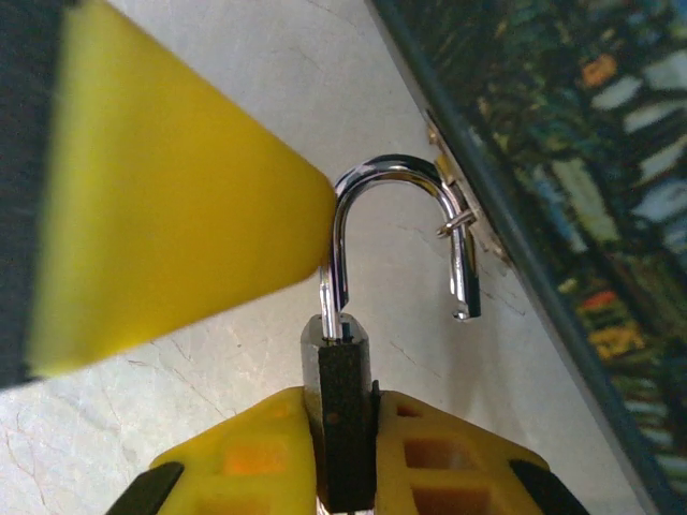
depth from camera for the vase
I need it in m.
Not found.

In terms of distance to the camera, which is greater: the padlock or pixel 23,440?
Pixel 23,440.

Report the depth value at pixel 210,329. I need it in m.
Roughly 0.138 m.

How far back from the lens is pixel 294,392 (m)?
Roughly 0.089 m.

